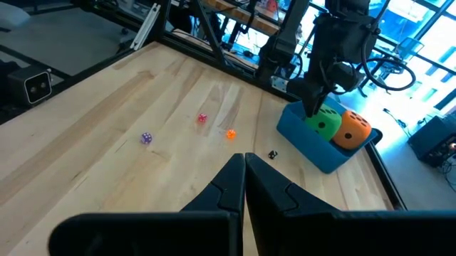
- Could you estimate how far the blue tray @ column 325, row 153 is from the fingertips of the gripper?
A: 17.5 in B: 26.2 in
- A
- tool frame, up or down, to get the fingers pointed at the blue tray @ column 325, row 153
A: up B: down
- B
